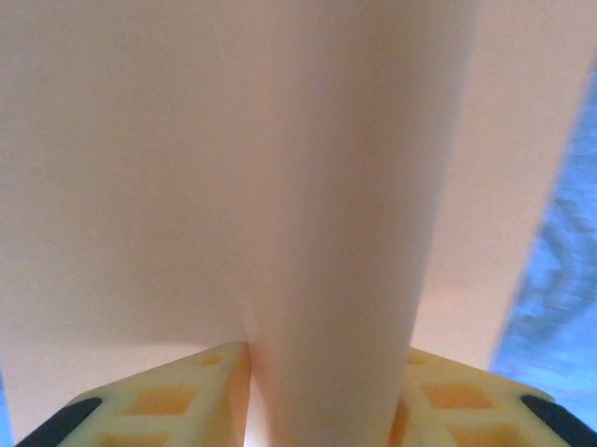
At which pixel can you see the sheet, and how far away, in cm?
(336, 186), 7.0 cm

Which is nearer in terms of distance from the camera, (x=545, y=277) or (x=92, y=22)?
(x=92, y=22)

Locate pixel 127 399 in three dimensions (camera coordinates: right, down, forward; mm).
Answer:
(-31, 31, 64)

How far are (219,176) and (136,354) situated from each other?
0.06 metres

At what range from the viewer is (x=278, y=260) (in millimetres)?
83

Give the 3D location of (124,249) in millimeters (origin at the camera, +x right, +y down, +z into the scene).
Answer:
(-42, 6, 85)

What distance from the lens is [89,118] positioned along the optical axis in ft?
0.23

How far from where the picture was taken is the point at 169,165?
0.08 m

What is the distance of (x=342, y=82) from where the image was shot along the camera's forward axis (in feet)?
0.21

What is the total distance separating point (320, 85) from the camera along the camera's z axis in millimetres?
66

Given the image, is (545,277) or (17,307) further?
(545,277)

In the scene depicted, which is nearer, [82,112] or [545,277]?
[82,112]

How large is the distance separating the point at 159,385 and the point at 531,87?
98 millimetres

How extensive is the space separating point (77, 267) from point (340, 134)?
6.8cm

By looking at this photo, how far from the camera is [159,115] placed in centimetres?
7.3

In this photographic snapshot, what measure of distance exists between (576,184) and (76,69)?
11.9 cm

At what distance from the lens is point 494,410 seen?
0.06 metres

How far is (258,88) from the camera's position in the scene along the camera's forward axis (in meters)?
0.07
